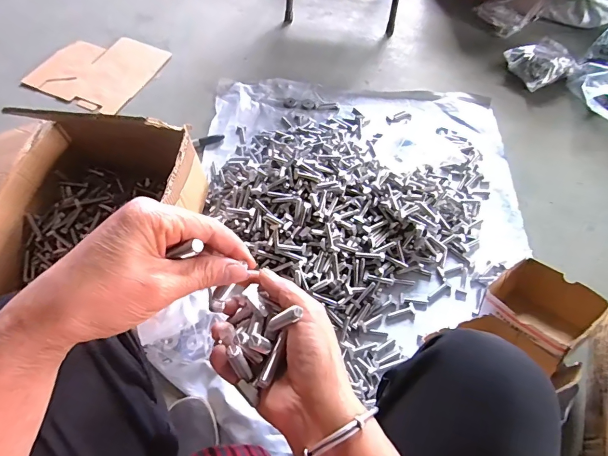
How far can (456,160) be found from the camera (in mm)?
819

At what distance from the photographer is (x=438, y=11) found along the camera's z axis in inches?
46.94

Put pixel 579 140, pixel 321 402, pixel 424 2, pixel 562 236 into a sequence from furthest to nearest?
pixel 424 2 → pixel 579 140 → pixel 562 236 → pixel 321 402

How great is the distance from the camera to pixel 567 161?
0.891 m

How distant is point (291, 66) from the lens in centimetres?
102.8

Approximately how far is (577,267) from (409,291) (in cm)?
36.7

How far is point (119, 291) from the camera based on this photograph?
203mm

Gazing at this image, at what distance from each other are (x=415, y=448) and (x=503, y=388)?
82 millimetres

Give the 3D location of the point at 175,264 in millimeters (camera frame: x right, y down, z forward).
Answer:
(-74, 21, 227)

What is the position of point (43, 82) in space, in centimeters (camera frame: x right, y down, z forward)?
(-64.0, -35.9, 97.5)

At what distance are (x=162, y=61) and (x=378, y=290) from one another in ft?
2.665

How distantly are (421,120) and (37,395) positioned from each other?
93.4cm

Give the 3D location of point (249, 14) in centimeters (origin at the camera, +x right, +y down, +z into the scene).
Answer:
(-15.6, -62.5, 112.7)

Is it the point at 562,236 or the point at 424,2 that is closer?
the point at 562,236

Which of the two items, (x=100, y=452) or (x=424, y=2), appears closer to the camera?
(x=100, y=452)

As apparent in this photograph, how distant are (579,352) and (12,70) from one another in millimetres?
1463

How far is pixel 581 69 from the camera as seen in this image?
3.257 ft

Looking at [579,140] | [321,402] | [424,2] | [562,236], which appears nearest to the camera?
[321,402]

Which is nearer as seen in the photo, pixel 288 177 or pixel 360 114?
pixel 288 177

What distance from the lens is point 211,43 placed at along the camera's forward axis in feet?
3.471

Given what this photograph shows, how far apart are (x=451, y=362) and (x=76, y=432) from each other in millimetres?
265

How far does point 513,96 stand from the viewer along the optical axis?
0.995 metres

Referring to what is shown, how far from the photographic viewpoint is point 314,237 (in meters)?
0.714
